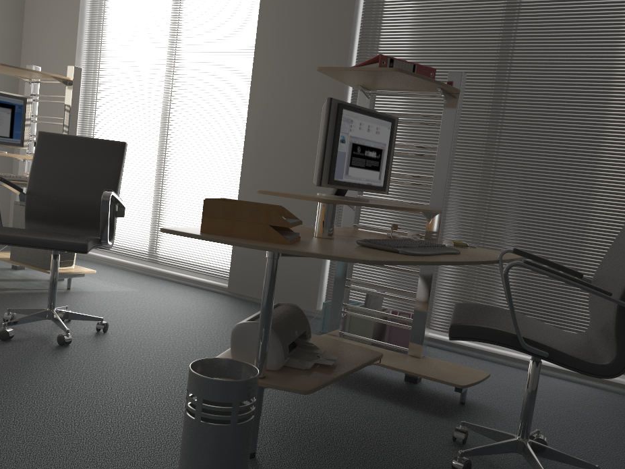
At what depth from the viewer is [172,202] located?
5027 millimetres

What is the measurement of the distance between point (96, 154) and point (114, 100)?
2.41 metres

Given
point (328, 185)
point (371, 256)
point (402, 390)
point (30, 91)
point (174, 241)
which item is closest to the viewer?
point (371, 256)

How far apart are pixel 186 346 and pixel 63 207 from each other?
102 cm

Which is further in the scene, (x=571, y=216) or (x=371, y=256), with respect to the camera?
(x=571, y=216)

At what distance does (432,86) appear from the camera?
2804mm

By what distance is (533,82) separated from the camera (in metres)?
3.63

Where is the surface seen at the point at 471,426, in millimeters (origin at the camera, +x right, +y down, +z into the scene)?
(624, 751, 2346)

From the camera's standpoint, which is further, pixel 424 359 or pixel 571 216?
pixel 571 216

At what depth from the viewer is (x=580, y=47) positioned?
351 centimetres

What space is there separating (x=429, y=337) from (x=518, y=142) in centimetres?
135

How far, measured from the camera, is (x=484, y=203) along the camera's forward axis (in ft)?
12.4

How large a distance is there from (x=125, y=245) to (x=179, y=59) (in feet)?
5.71

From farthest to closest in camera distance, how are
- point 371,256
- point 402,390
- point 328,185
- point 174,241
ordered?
point 174,241, point 402,390, point 328,185, point 371,256

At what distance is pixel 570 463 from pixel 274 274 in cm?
126

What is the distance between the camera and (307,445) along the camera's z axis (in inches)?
85.3

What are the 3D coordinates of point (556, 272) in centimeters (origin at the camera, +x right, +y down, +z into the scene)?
(75, 12, 185)

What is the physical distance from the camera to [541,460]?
7.54 feet

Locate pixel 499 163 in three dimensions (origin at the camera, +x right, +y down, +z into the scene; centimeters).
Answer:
(116, -44, 374)

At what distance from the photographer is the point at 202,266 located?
487 cm

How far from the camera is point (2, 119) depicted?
409 cm

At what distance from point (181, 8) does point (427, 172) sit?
8.42ft

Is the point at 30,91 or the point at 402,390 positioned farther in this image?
the point at 30,91
